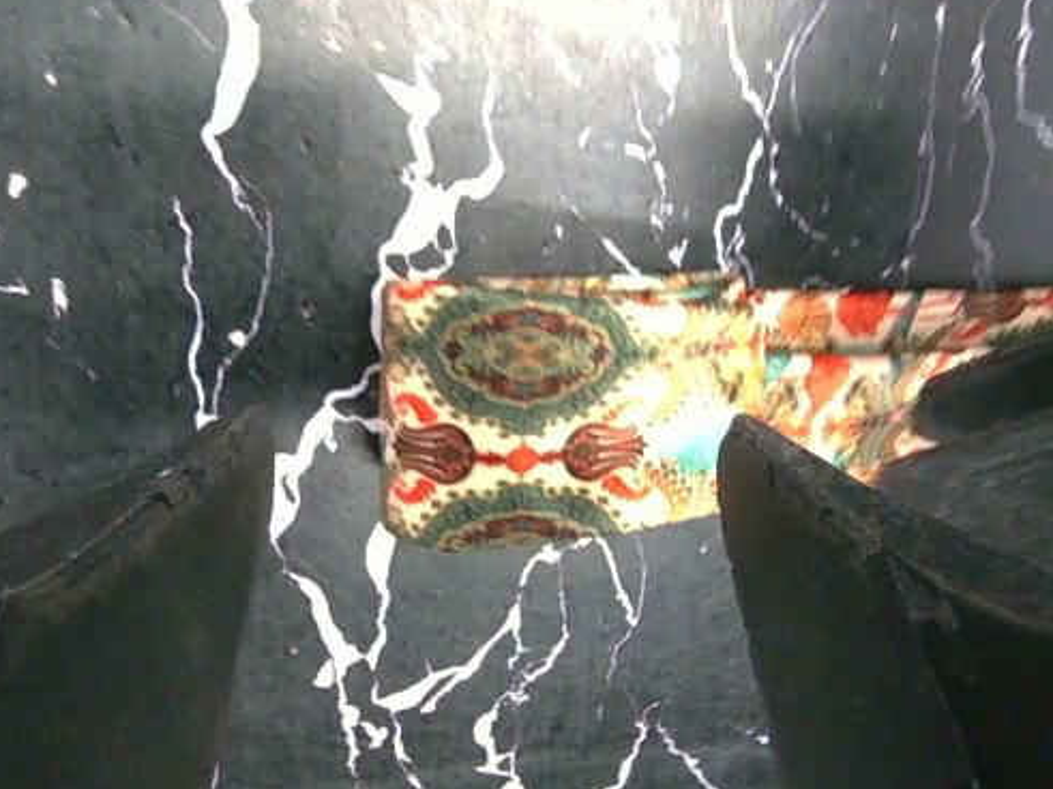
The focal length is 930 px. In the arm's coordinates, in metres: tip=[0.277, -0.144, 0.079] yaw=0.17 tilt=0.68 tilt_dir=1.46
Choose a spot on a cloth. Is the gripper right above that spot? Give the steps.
Cloth: pixel (571, 384)
Where the gripper would land: (466, 391)
Error right in the picture ≈ 0.020 m
Error up in the picture ≈ 0.000 m
Picture right, in the arm's axes = (cos(yaw), sin(yaw)) = (cos(0.17), sin(0.17)) = (0.986, 0.169)
Picture up, in the arm's axes = (-sin(yaw), cos(yaw)) = (-0.169, 0.986)
Move = error right × picture right + error up × picture up = 0.020 × (0.986, 0.169) + 0.000 × (-0.169, 0.986) = (0.020, 0.003) m
Goal = tip + move = (0.277, -0.144) + (0.020, 0.003) = (0.297, -0.141) m
Distance to move = √(0.020² + 0.003²) = 0.02022 m
Lined up (within 0.02 m)? 0.02022 ≥ 0.02, so no
